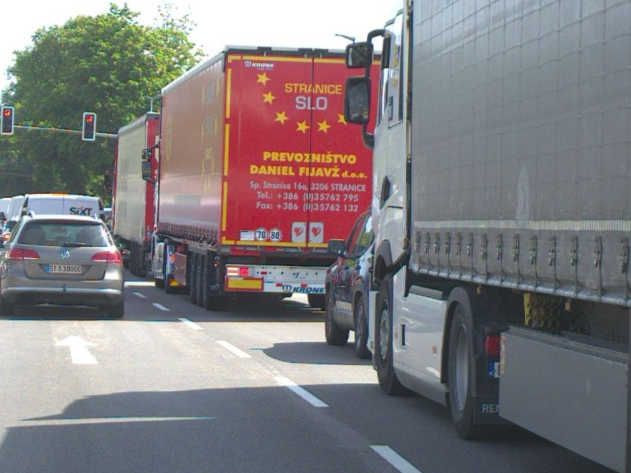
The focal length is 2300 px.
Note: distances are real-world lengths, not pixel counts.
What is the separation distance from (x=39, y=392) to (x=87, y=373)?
7.34 feet

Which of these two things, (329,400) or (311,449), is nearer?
(311,449)

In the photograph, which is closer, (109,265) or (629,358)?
(629,358)

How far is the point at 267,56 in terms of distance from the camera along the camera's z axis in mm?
33607

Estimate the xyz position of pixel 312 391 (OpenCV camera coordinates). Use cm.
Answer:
(-3, 131, 1972)

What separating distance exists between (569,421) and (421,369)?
579 centimetres

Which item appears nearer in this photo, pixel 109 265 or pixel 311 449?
pixel 311 449

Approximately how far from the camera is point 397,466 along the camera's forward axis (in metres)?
14.2

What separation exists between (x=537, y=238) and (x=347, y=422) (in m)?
4.26

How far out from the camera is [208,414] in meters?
17.5

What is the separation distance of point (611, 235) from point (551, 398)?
2.12m

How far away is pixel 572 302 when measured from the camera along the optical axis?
12111mm

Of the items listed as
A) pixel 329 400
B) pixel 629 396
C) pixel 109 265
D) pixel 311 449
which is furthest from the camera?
pixel 109 265

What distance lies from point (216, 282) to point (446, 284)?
1935 centimetres

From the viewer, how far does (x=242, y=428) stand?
16389 millimetres

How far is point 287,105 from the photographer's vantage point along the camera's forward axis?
33666mm

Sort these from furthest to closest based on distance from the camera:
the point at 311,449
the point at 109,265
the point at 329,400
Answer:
1. the point at 109,265
2. the point at 329,400
3. the point at 311,449

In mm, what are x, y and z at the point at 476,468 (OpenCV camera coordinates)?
(980, 1406, 14116)

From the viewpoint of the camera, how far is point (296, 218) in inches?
1328

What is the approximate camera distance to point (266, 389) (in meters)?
19.9

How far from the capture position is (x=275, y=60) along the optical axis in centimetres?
3369

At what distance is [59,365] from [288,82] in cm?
1211

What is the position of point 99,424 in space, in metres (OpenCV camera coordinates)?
(-1.56, 1.35, 16.60)
